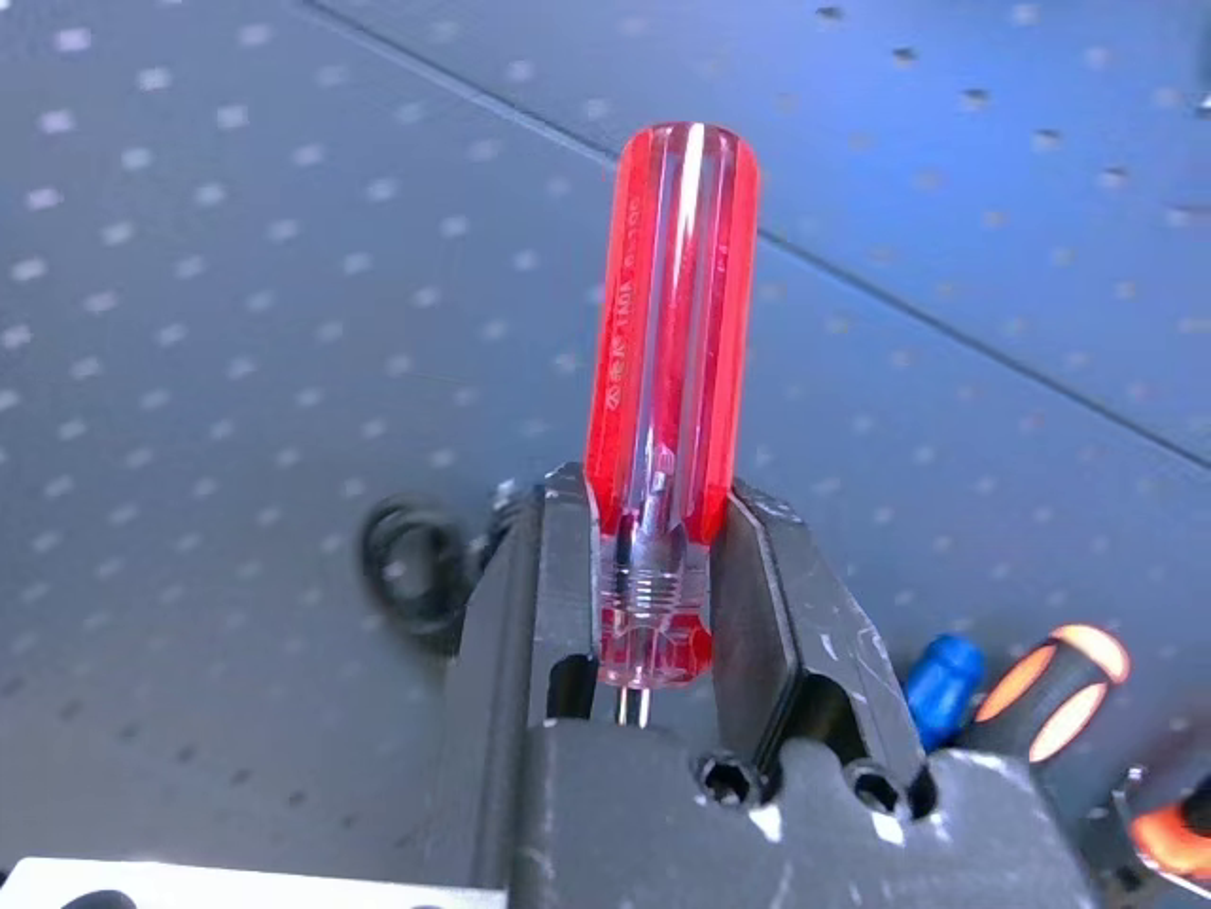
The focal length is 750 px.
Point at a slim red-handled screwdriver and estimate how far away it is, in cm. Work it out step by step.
Pixel: (672, 339)
Edges: (635, 689), (695, 124)
Apparent size = √((695 - 635)² + (689 - 124)²) = 568 px
True size ≈ 9.1 cm
Depth = focal length × true size / apparent size = 750 × 9.1 / 568 = 12.0 cm
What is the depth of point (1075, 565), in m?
0.262
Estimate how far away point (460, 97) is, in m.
0.219
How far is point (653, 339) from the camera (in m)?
0.119
